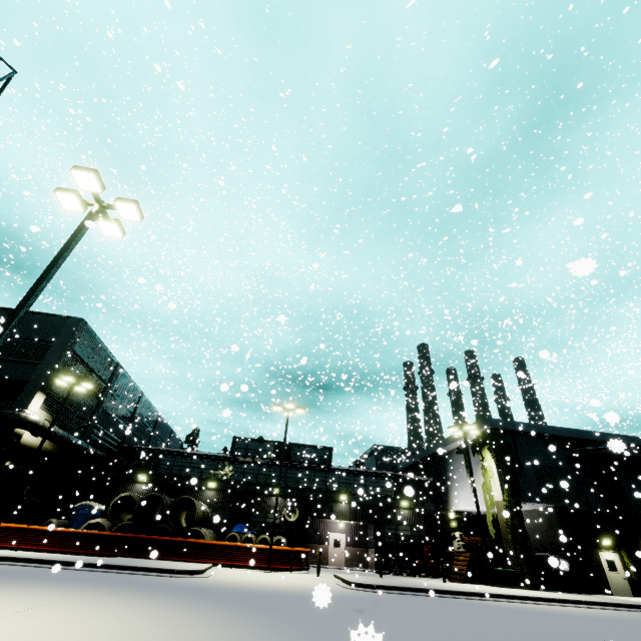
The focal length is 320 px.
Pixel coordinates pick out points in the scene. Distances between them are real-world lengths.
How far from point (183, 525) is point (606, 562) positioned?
30.5 metres

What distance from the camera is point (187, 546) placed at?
63.4ft

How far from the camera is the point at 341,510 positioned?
96.5 ft

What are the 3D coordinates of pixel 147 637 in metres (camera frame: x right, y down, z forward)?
(-3.24, 5.95, 6.02)

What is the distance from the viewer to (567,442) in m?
26.7

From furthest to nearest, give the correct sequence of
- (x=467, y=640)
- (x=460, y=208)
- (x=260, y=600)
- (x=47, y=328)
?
(x=47, y=328) → (x=260, y=600) → (x=467, y=640) → (x=460, y=208)

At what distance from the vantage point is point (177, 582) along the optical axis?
1309 cm

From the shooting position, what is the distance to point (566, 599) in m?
16.5

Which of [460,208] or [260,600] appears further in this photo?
[260,600]

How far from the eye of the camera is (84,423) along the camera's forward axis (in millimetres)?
28359

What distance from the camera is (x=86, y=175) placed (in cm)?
930

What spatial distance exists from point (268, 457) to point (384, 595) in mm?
21278

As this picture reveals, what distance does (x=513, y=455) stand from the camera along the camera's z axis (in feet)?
83.0

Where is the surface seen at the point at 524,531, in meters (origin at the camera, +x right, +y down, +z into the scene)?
(14.20, 14.69, 22.33)

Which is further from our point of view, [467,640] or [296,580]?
[296,580]

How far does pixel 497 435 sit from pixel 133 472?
103ft

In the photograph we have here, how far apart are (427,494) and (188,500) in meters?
21.9

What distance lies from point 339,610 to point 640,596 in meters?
25.2

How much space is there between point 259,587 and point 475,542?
57.8 feet

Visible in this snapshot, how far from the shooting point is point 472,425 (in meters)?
24.7

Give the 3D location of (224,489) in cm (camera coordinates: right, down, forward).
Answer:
(-865, 1525, 2897)

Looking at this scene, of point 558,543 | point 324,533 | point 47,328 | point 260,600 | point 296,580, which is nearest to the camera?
point 260,600

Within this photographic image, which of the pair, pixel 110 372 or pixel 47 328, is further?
pixel 110 372
